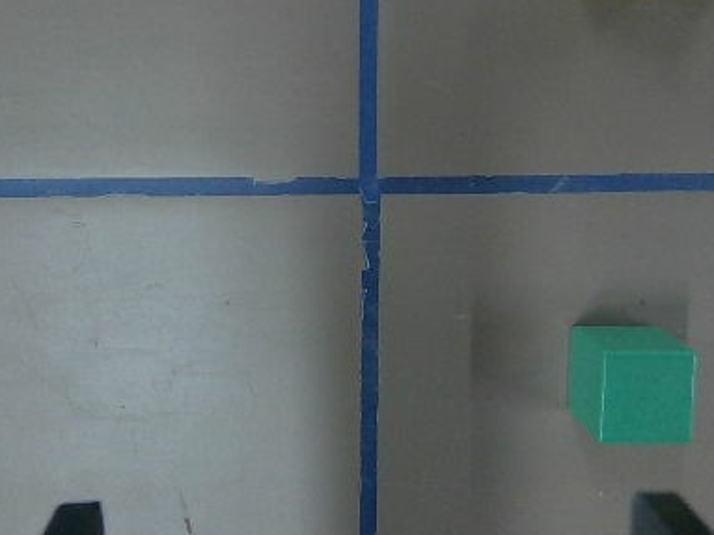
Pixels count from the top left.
| the surface at [274, 444] → the surface at [51, 355] length | 134mm. |
| camera depth of the surface at [51, 355] | 471mm. |
| sensor-to-surface at [274, 444] distance | 493mm. |
| the surface at [181, 440] distance from the surface at [455, 150] | 222mm. |
| the surface at [455, 150] camera distance | 468mm. |
| estimated depth of the surface at [502, 267] | 484mm. |
